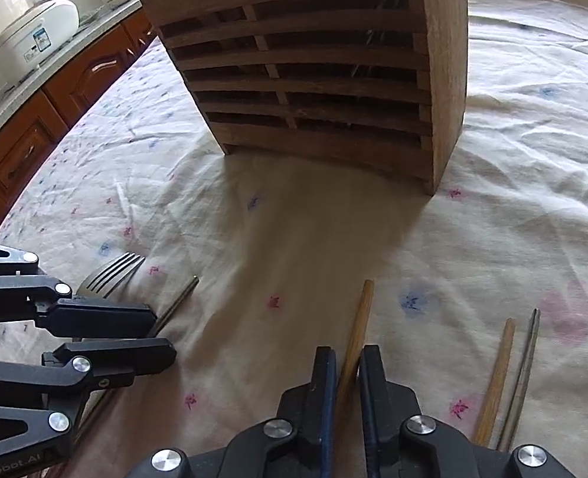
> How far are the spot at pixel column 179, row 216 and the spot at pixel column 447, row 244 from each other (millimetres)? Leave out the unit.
147
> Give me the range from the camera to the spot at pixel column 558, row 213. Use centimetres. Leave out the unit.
13.2
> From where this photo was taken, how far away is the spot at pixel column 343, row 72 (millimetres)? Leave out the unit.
139
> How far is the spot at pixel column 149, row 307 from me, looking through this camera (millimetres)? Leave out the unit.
165
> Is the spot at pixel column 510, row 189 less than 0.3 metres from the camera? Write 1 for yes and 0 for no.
1
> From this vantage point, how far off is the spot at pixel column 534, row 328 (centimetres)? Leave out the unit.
10.9
